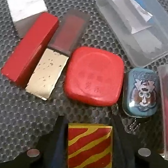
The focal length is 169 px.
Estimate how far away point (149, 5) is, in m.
0.189
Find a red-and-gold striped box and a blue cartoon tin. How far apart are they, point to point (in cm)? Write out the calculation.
Red-and-gold striped box: pixel (89, 146), depth ≈ 10.8 cm
Blue cartoon tin: pixel (141, 93), depth ≈ 15.3 cm
Difference in the image plane ≈ 5.8 cm
Depth difference = 15.3 - 10.8 = 4.5 cm
Straight-line distance = √(difference in the image plane² + depth difference²) = √(5.8² + 4.5²) = 7.3 cm
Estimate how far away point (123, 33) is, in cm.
17.7
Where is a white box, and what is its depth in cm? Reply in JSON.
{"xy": [27, 6], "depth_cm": 14.2}
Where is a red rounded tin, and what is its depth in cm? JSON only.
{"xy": [93, 75], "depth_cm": 14.4}
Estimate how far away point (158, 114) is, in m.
0.165
